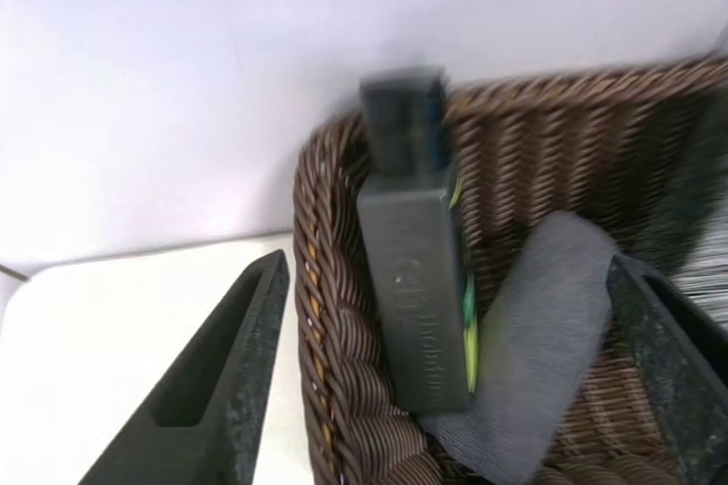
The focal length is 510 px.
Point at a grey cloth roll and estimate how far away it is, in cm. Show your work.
Position in the image: (549, 314)
Edges: (465, 465), (606, 234)
Apparent span = sqrt((606 - 465)^2 + (465 - 234)^2) = 271 px
Physical span: about 12.8 cm
Distance = focal length * physical span / apparent span = 510 * 12.8 / 271 = 24.1 cm
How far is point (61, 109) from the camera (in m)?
0.21
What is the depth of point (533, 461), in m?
0.22
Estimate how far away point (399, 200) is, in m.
0.18
